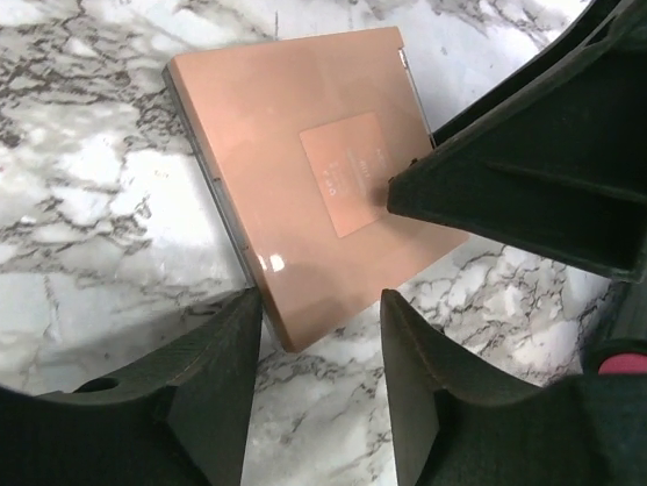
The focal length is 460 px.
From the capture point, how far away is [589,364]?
277mm

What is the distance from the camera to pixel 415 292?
202 mm

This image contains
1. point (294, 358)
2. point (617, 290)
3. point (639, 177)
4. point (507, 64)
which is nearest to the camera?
point (639, 177)

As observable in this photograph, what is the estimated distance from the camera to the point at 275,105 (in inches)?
6.05

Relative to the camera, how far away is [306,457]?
16.1cm

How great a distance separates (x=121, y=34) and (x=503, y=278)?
0.681 feet

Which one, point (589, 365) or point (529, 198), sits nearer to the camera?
point (529, 198)

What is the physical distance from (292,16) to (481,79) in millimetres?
126

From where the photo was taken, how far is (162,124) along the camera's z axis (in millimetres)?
144

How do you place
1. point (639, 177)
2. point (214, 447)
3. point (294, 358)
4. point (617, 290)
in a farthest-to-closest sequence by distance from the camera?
point (617, 290), point (294, 358), point (639, 177), point (214, 447)

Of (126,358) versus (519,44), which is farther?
(519,44)

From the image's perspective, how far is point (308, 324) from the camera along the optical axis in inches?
6.07

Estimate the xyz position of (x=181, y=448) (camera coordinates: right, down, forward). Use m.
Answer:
(-0.023, 0.034, 0.075)

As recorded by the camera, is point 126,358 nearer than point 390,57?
Yes

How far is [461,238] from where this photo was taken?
0.677ft

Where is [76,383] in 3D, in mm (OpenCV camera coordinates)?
(-66, 37, 123)

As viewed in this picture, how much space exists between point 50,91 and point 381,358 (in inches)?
5.75

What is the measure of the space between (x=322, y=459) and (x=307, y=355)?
3.8cm

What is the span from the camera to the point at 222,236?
0.15 meters

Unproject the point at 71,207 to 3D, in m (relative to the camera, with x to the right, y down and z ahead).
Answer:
(-0.069, -0.010, 0.127)

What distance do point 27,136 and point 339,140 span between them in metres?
0.10

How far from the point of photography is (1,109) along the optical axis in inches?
4.74

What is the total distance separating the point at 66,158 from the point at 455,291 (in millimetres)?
170
